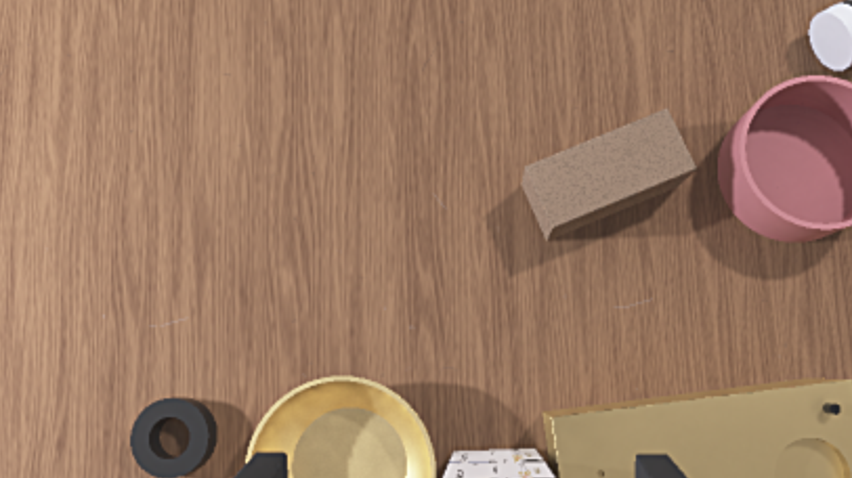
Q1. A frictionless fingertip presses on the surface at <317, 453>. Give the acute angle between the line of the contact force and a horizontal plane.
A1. 90°

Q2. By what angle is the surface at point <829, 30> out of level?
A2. 90°

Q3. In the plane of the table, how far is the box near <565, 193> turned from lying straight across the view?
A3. 22°

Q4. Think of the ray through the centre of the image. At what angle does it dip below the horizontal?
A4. 78°

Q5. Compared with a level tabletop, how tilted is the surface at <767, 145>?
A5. 0°

